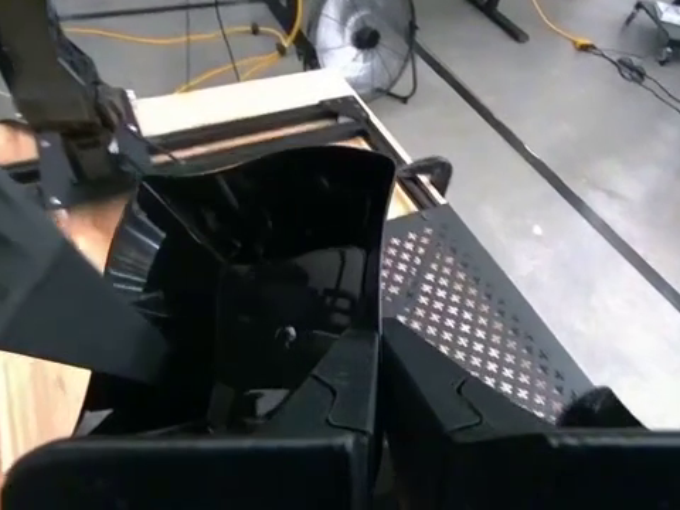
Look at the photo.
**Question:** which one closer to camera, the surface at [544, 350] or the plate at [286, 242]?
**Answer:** plate at [286, 242]

